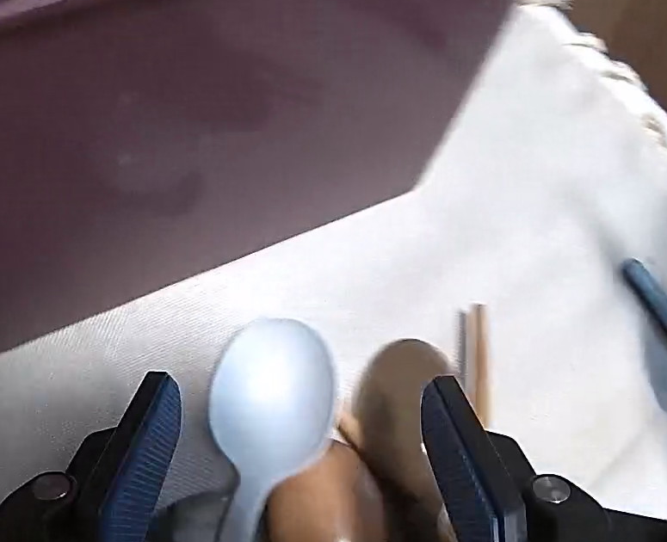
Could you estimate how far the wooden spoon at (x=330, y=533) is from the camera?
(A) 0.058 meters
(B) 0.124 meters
(B) 0.124 meters
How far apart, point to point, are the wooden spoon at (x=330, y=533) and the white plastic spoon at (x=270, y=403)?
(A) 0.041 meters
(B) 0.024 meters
(A) 0.041 meters
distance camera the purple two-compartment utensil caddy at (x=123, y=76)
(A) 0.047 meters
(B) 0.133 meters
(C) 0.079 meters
(C) 0.079 meters
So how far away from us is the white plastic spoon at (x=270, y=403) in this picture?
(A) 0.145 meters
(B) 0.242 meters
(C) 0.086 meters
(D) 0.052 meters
(A) 0.145 meters
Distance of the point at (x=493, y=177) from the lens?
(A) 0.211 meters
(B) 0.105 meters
(A) 0.211 meters
